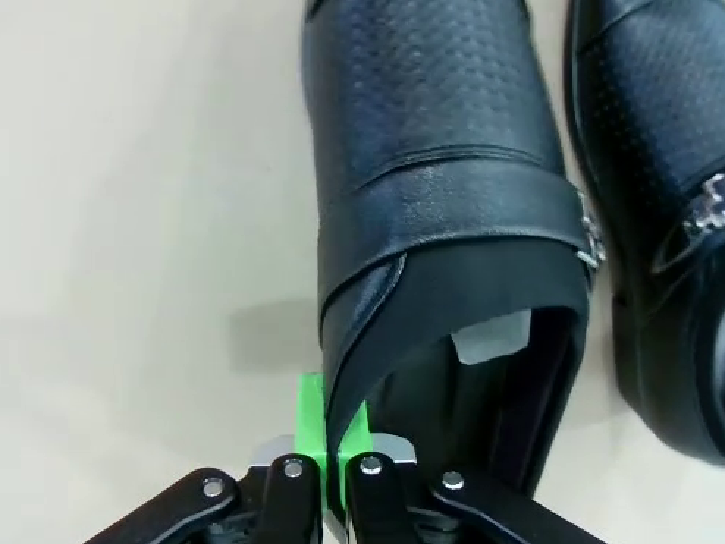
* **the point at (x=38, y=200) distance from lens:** 21 cm.
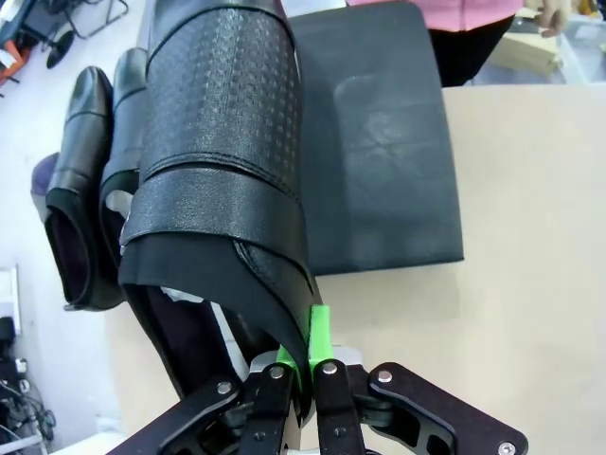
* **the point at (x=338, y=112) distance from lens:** 29 cm.
